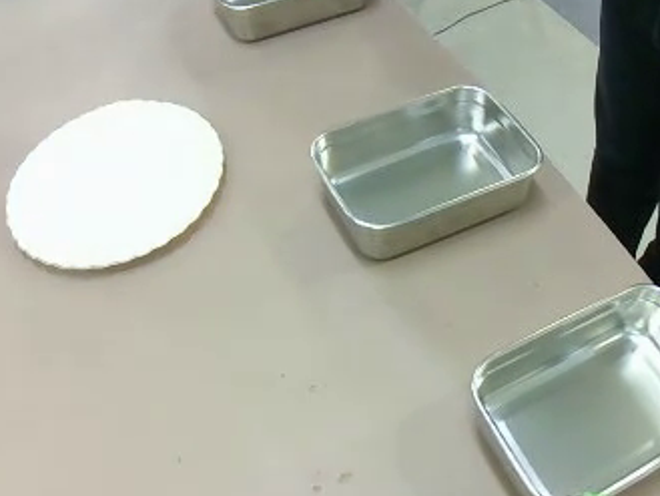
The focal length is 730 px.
Input: So how far away from us is the point at 478,292 in this picture?
Output: I'd estimate 589 mm.
Input: Estimate the true distance between the point at 153,9 and the point at 133,125.
Output: Just about 247 mm.
Input: How far is the point at 153,9 from where the picture was taken?
Output: Around 902 mm.
Input: Could you estimate how far the point at 464,97 is from the camera?
Output: Around 667 mm.
Input: Let me know the depth of the point at 15,1.
Output: The depth is 967 mm.
Input: How much depth separates the point at 63,362 from the point at 133,125?
Output: Depth difference is 163 mm.
